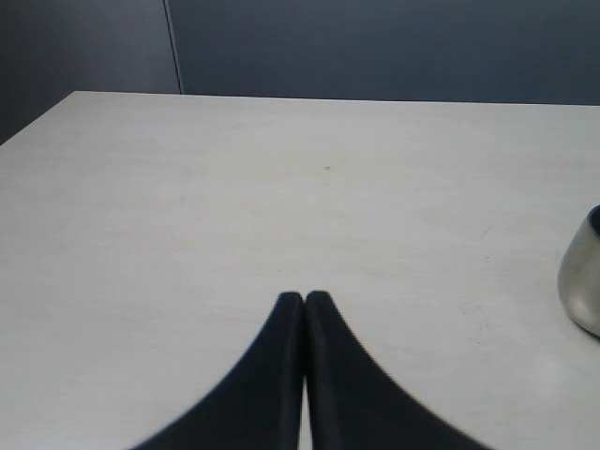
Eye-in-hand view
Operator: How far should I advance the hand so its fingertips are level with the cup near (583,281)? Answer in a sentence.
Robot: The along-axis distance from the fingertips to the cup near (583,281) works out to 7.4 in.
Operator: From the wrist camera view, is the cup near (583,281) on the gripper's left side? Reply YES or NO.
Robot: NO
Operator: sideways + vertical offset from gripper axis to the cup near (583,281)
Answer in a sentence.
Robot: In the end effector's frame, pointing the fingers straight at the cup near (583,281) calls for a shift of 7.9 in to the right and 3.8 in down.
